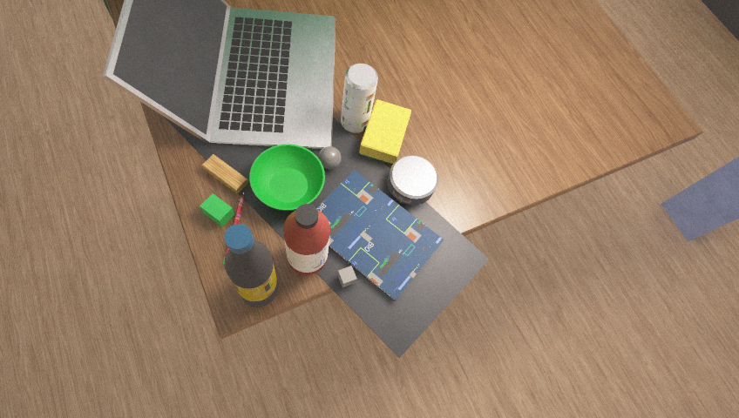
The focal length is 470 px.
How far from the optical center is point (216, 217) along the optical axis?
738 millimetres

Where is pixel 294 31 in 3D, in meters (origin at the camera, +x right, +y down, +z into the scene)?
(-0.150, -0.352, 0.926)

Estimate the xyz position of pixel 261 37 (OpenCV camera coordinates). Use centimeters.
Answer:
(-21.0, -33.4, 91.1)

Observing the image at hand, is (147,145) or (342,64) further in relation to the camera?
(147,145)

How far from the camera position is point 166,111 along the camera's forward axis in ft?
2.40

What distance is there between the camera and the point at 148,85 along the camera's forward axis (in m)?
0.71

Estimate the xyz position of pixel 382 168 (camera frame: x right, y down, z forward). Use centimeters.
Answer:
(2.3, -7.3, 83.7)

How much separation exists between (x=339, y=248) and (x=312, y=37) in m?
0.45

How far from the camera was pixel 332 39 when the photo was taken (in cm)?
92.9

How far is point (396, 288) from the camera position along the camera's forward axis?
0.74m

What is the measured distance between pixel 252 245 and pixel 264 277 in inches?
3.21

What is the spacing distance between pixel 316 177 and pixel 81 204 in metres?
1.25

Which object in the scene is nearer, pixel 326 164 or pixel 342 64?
pixel 326 164

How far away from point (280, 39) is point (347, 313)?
970mm

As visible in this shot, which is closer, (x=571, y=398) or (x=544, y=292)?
(x=571, y=398)

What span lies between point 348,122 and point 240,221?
25.5cm

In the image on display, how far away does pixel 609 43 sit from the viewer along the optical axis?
103.6 centimetres

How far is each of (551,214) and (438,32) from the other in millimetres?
1095

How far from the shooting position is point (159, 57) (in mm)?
739

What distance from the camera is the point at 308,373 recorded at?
1497 millimetres

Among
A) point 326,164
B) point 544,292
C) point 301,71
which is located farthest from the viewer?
point 544,292

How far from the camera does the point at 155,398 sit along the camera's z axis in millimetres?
1417

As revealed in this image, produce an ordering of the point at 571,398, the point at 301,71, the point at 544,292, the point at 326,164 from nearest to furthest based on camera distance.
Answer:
1. the point at 326,164
2. the point at 301,71
3. the point at 571,398
4. the point at 544,292
